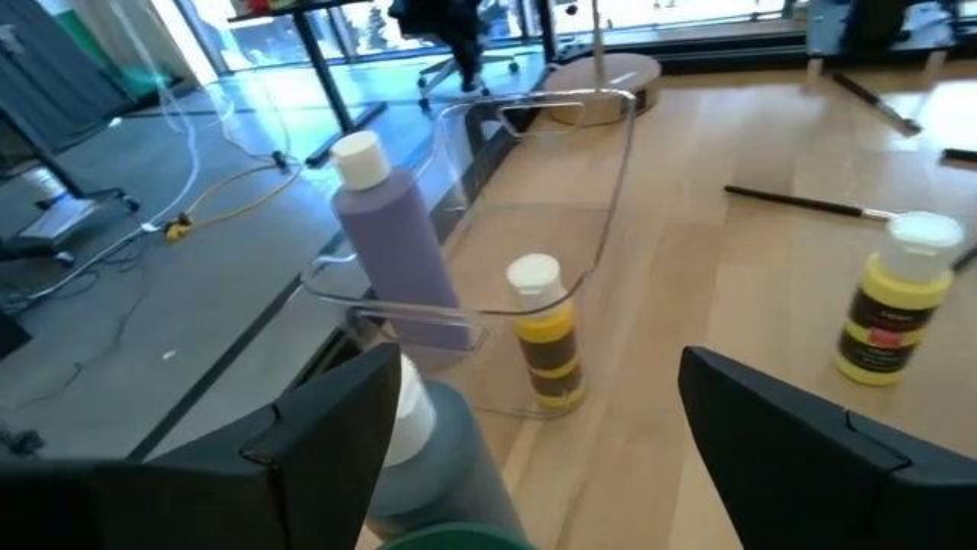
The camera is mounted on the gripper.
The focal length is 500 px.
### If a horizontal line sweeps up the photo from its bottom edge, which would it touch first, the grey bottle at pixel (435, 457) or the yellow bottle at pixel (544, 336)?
the grey bottle

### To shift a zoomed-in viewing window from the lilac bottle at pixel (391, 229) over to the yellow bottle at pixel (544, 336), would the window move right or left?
right

